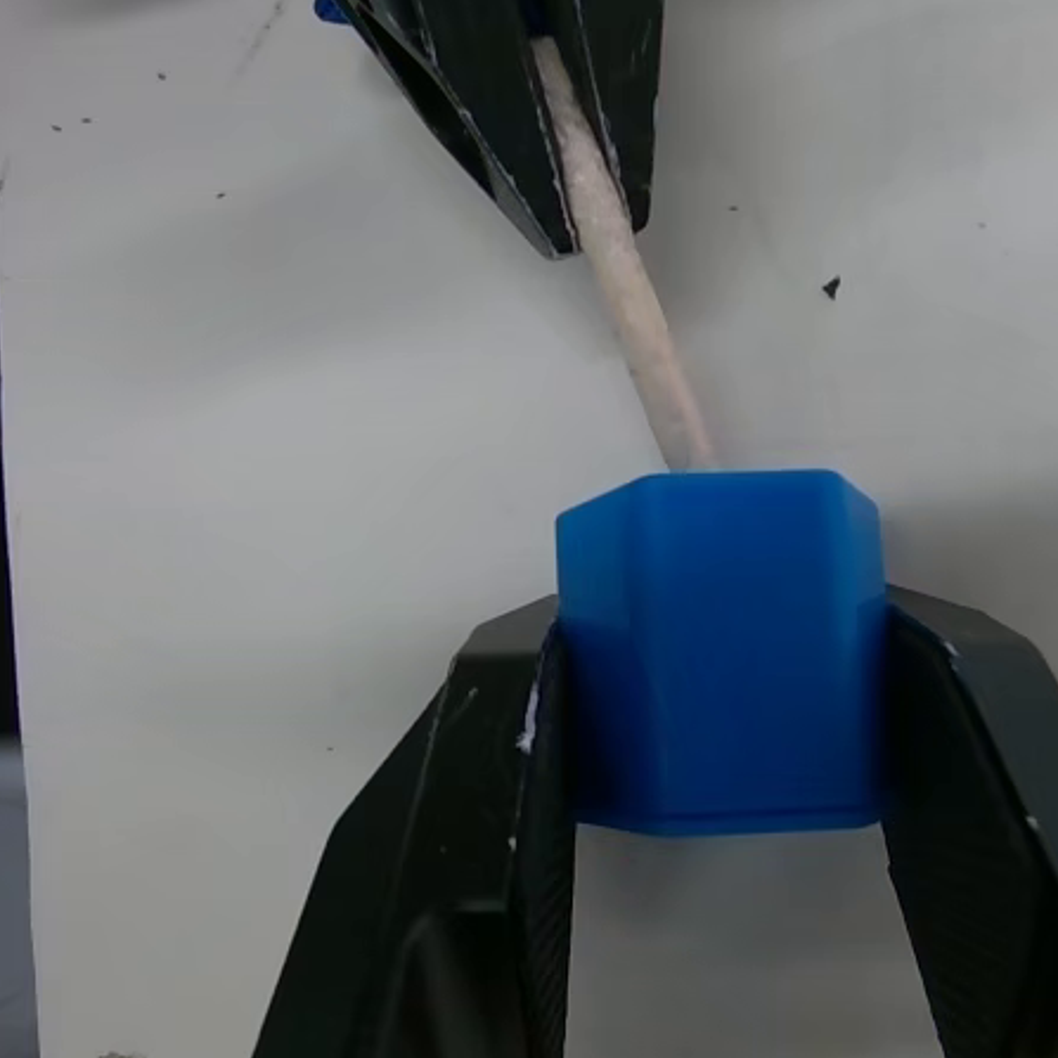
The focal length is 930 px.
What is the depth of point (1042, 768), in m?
0.062
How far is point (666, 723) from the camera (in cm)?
7.8
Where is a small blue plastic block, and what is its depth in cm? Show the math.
Position in the image: (720, 592)
Endpoints: (717, 475), (730, 832)
Span in the image = √((730 − 717)² + (832 − 475)²) = 357 px
Real span ≈ 3.0 cm
Depth = focal length × real span ÷ span in the image = 930 × 3.0 ÷ 357 = 7.8 cm
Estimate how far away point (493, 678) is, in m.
0.075
